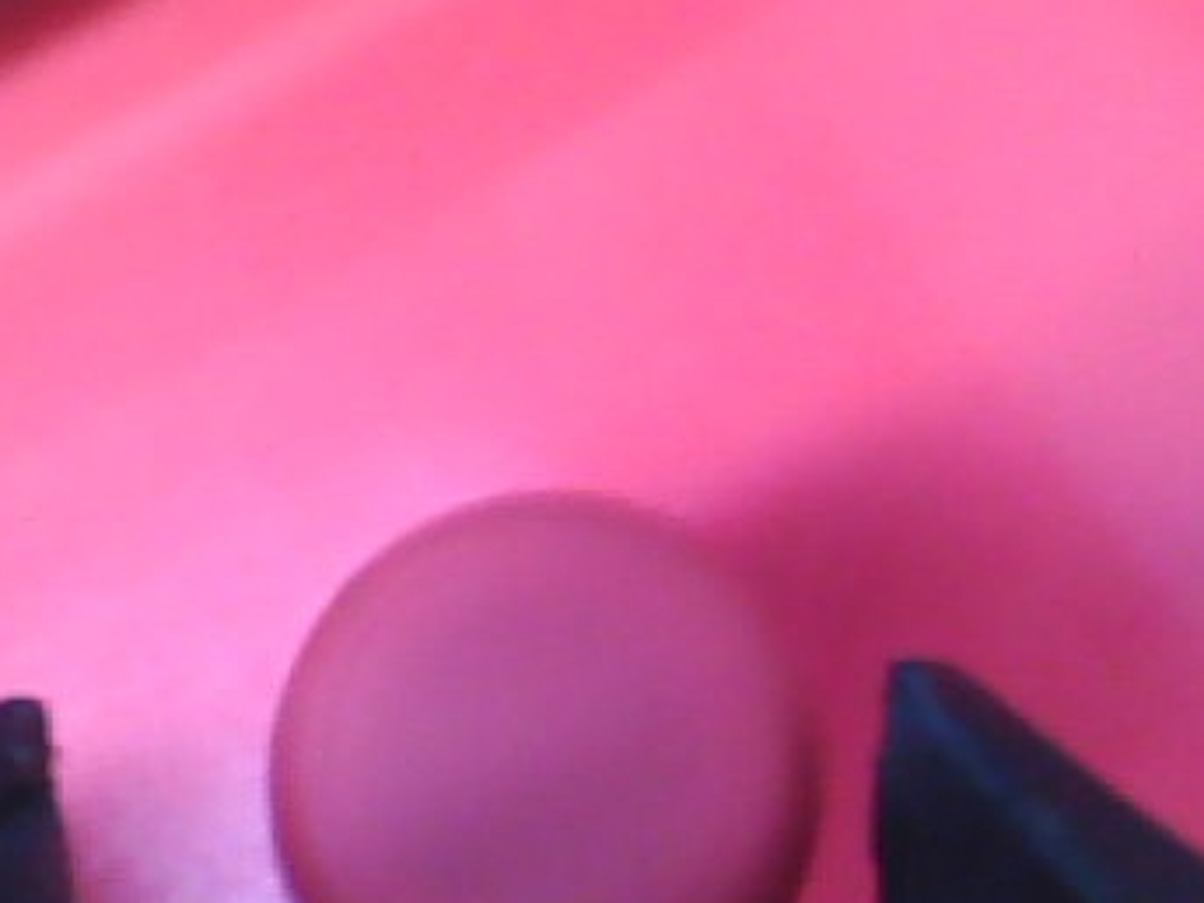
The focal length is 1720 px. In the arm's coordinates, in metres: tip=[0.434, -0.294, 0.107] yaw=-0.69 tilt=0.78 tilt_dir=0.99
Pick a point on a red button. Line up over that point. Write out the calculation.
Red button: pixel (544, 771)
Spot straight below the gripper: (501, 821)
Offset right in the picture ≈ 0.003 m
Offset up in the picture ≈ 0.004 m
Picture right, in the arm's axes = (cos(yaw), sin(yaw)) = (cos(-0.69), sin(-0.69)) = (0.771, -0.637)
Picture up, in the arm's axes = (-sin(yaw), cos(yaw)) = (0.637, 0.771)
Move = offset right * picture right + offset up * picture up = 0.003 * (0.771, -0.637) + 0.004 * (0.637, 0.771) = (0.005, 0.001) m
New position = tip + move = (0.434, -0.294) + (0.005, 0.001) = (0.439, -0.293) m
Length of the move = sqrt(0.005^2 + 0.001^2) = 0.005 m
Lined up before moving (within 0.02 m)? 0.005 < 0.02, so yes
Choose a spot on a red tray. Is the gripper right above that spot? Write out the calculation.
Red tray: pixel (813, 138)
Spot straight below the gripper: (501, 821)
Offset right in the picture ≈ 0.034 m
Offset up in the picture ≈ 0.092 m
Picture right, in the arm's axes = (cos(yaw), sin(yaw)) = (cos(-0.69), sin(-0.69)) = (0.771, -0.637)
Picture up, in the arm's axes = (-sin(yaw), cos(yaw)) = (0.637, 0.771)
Move = offset right * picture right + offset up * picture up = 0.034 * (0.771, -0.637) + 0.092 * (0.637, 0.771) = (0.085, 0.049) m
New position = tip + move = (0.434, -0.294) + (0.085, 0.049) = (0.519, -0.245) m
Length of the move = sqrt(0.085^2 + 0.049^2) = 0.098 m
Lined up (within 0.02 m)? 0.098 >= 0.02, so no
